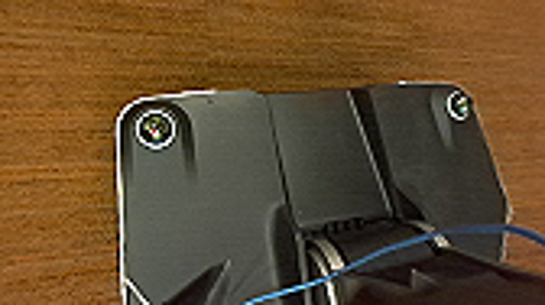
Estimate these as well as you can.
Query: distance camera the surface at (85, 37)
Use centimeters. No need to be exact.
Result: 69
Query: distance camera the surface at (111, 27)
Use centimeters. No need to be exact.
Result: 70
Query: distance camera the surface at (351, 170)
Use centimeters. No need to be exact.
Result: 52
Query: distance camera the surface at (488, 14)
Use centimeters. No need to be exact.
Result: 95
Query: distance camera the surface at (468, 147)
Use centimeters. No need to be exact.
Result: 56
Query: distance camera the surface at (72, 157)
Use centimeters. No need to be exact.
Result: 64
